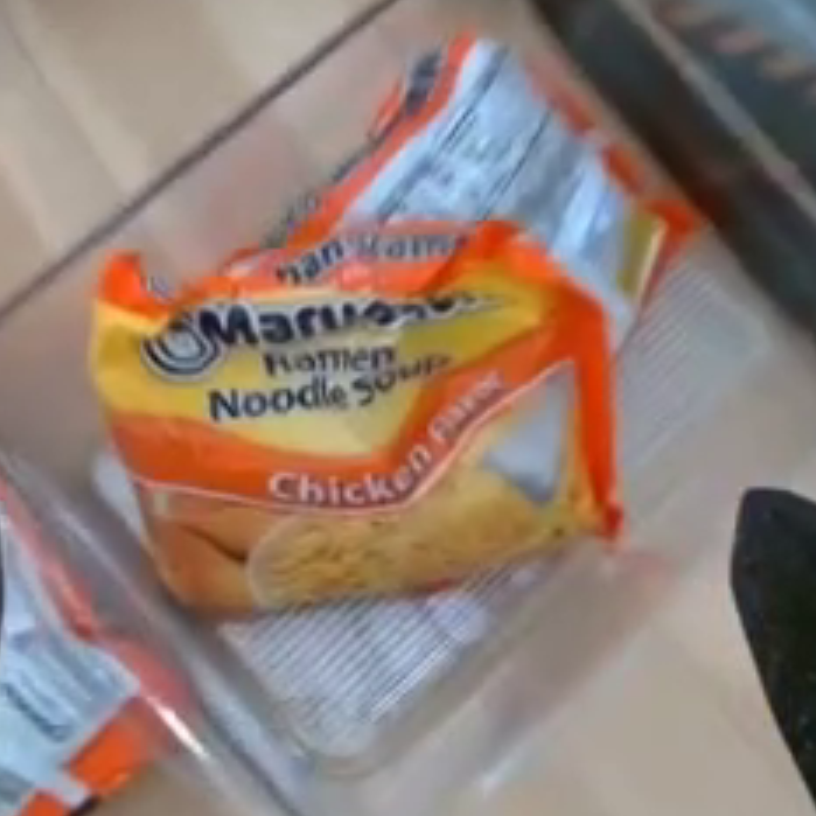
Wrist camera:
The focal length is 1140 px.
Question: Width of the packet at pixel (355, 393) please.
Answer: 133 mm

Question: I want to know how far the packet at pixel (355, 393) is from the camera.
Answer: 289 mm

